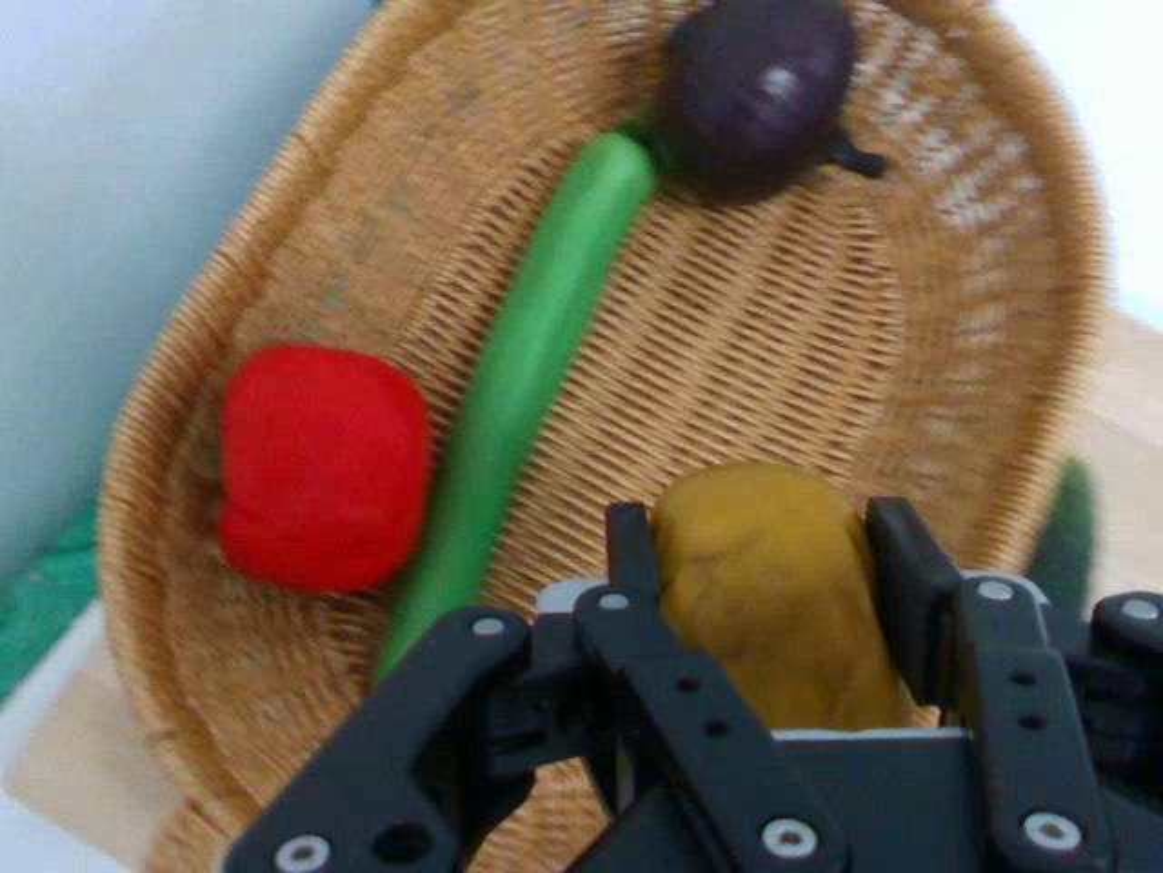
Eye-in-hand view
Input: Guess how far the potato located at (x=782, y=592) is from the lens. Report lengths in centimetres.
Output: The camera is 17.2 centimetres from the potato located at (x=782, y=592).
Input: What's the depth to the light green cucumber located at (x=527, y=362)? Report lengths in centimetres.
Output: It's 37.9 centimetres away.
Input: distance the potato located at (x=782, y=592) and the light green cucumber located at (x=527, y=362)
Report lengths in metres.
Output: I'd say 0.218 metres.
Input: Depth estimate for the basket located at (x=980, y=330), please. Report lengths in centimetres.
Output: 39.3 centimetres or so.
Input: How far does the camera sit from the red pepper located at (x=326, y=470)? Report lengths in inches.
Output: Roughly 12.8 inches.
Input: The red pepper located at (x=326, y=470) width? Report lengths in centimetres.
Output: About 6.1 centimetres, judging by the image.
